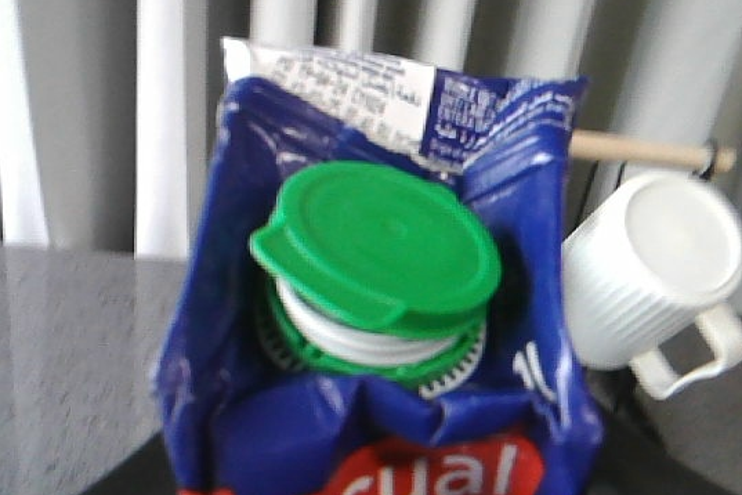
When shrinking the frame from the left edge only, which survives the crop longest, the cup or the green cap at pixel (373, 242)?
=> the cup
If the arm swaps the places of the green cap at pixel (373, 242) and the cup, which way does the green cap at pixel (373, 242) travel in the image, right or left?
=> right
